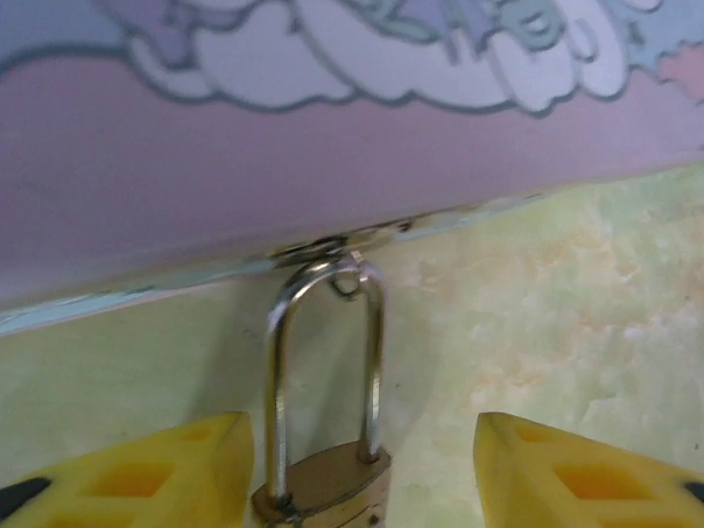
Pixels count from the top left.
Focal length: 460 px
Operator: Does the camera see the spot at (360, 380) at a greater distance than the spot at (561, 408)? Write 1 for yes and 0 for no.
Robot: 0
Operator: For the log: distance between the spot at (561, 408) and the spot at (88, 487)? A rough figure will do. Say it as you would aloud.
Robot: Fifteen centimetres.
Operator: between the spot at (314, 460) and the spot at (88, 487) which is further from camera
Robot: The spot at (314, 460).
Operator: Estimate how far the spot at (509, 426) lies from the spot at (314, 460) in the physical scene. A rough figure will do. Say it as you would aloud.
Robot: Five centimetres.
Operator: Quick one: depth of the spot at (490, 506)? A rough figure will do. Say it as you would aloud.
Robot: Eight centimetres.
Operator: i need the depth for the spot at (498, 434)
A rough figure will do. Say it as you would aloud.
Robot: Eight centimetres.
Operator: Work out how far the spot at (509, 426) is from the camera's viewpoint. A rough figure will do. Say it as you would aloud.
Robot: Eight centimetres.
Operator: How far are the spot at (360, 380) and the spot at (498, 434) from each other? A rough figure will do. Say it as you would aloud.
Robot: Five centimetres.
